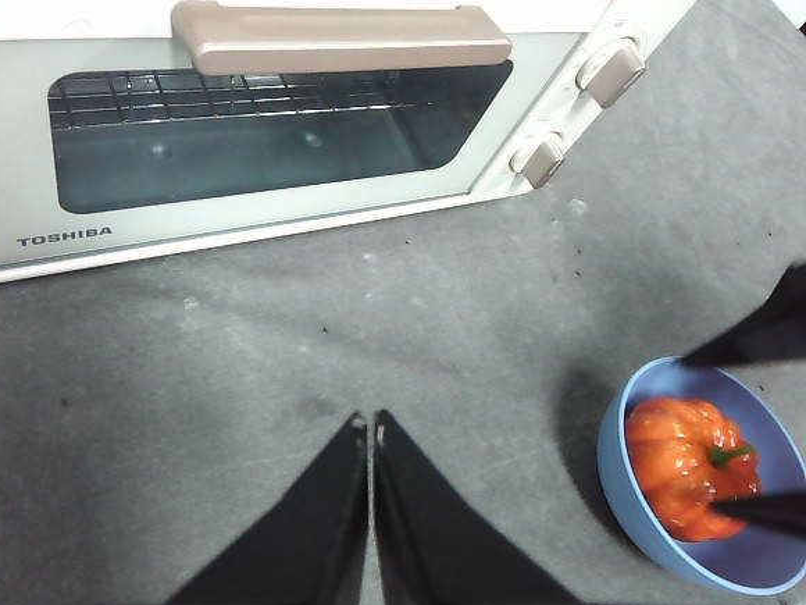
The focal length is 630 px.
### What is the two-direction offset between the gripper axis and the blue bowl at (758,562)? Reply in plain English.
You'd move 21.9 cm to the right and 20.6 cm down.

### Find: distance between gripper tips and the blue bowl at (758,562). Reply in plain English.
My estimate: 34.8 cm.

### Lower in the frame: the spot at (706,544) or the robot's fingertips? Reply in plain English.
In the frame, the spot at (706,544) appears lower than the robot's fingertips.

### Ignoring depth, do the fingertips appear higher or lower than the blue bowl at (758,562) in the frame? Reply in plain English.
In the frame, the fingertips appear higher than the blue bowl at (758,562).

